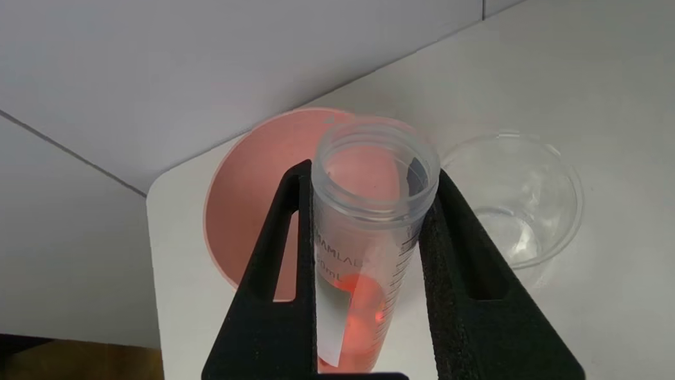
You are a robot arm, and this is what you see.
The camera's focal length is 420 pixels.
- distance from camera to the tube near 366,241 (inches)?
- 4.3 inches
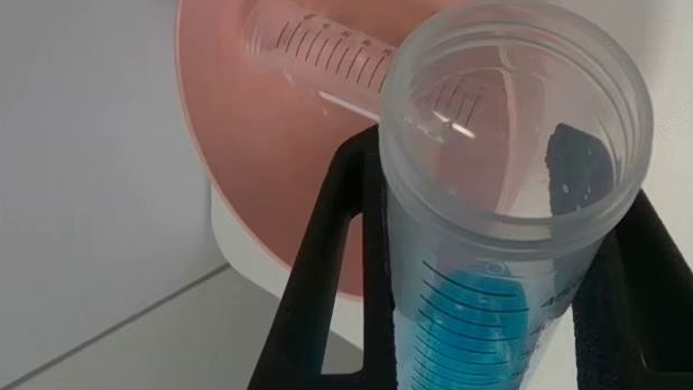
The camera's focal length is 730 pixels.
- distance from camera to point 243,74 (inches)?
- 12.0 inches
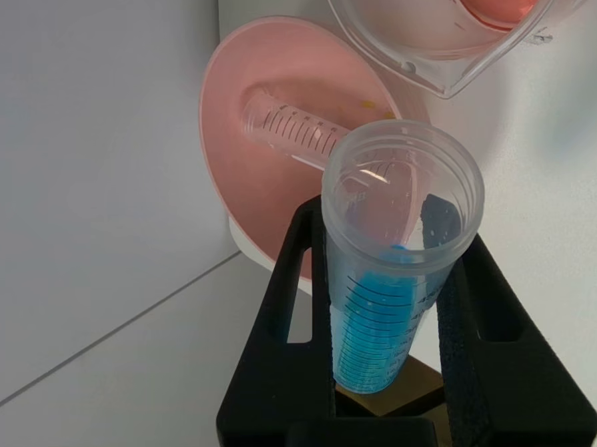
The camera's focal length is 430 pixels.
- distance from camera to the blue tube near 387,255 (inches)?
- 3.4 inches
